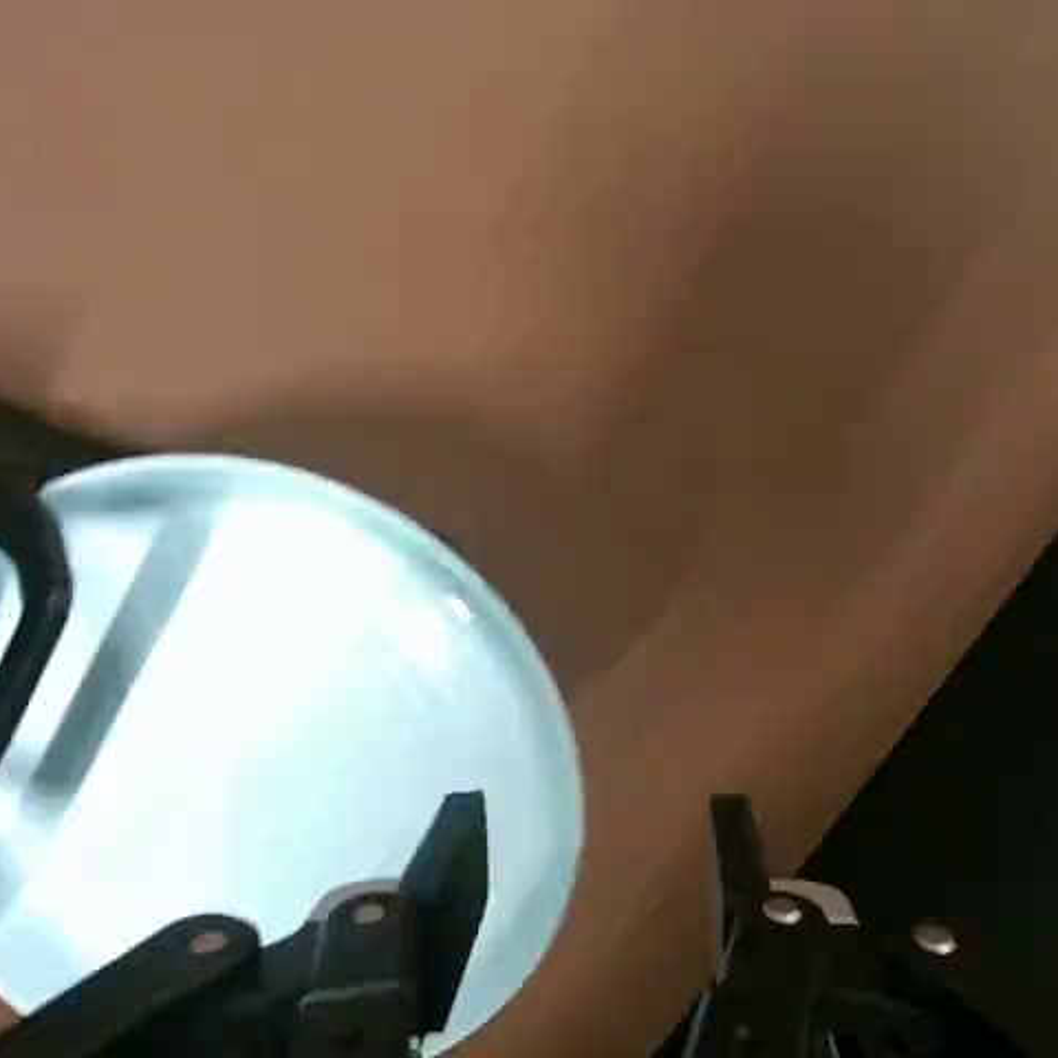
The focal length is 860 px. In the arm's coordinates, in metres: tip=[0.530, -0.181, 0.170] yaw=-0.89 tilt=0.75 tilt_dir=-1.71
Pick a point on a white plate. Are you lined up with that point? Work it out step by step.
White plate: at (281, 673)
Where the gripper would land if it went straight down: (444, 603)
Offset right in the picture ≈ -0.039 m
Offset up in the picture ≈ -0.019 m
Picture right, in the arm's axes = (cos(yaw), sin(yaw)) = (cos(-0.89), sin(-0.89)) = (0.629, -0.777)
Picture up, in the arm's axes = (-sin(yaw), cos(yaw)) = (0.777, 0.629)
Move = offset right * picture right + offset up * picture up = -0.039 * (0.629, -0.777) + (-0.019) * (0.777, 0.629) = (-0.039, 0.018) m
Goal = tip + move = (0.530, -0.181) + (-0.039, 0.018) = (0.491, -0.163) m
Length of the move = sqrt((-0.039)^2 + 0.018^2) = 0.043 m
Lined up (within 0.02 m)? 0.043 >= 0.02, so no
